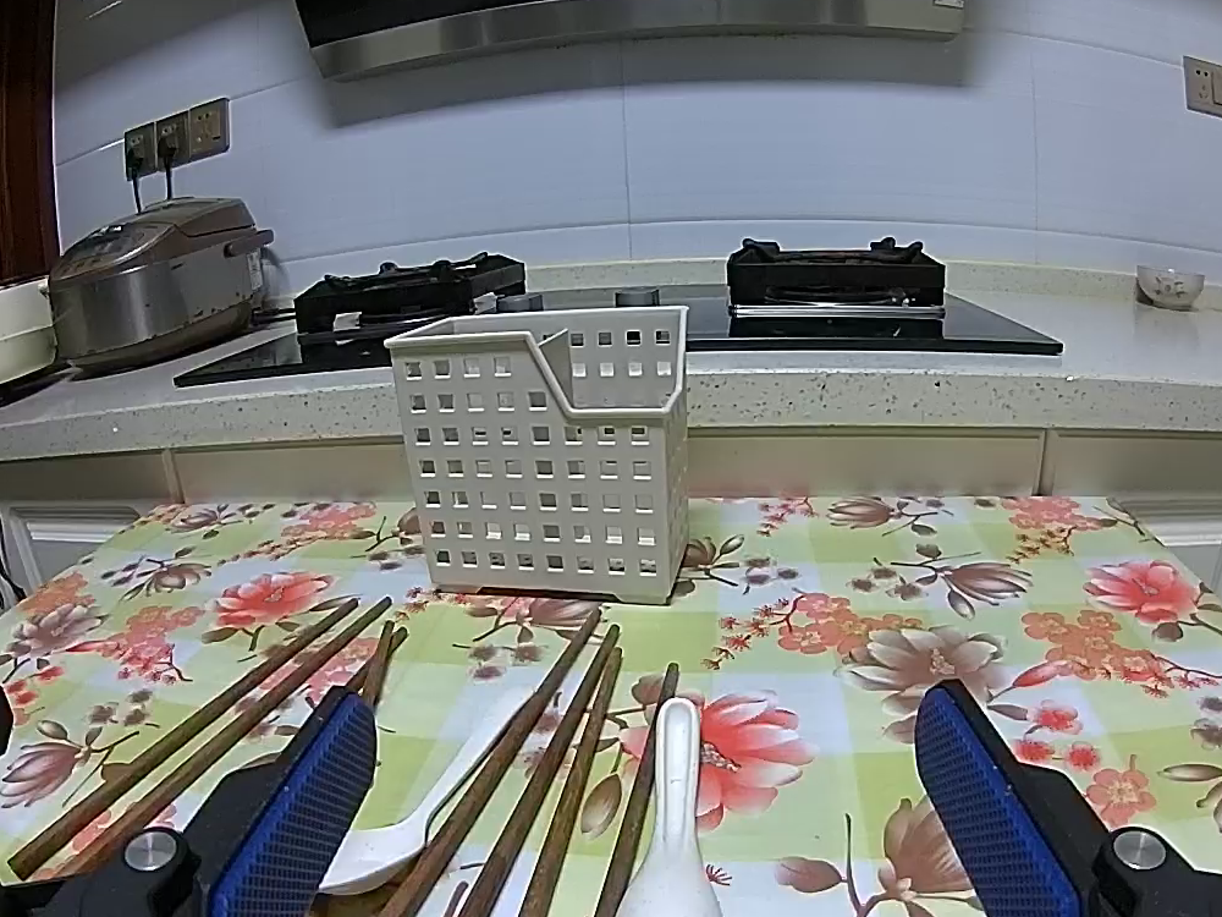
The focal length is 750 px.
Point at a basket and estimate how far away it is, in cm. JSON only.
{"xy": [545, 460], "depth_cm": 38.0}
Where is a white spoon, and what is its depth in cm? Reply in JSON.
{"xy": [673, 912], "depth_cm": 19.8}
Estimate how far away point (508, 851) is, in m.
0.235
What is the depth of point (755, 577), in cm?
42.6
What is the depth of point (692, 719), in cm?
28.8
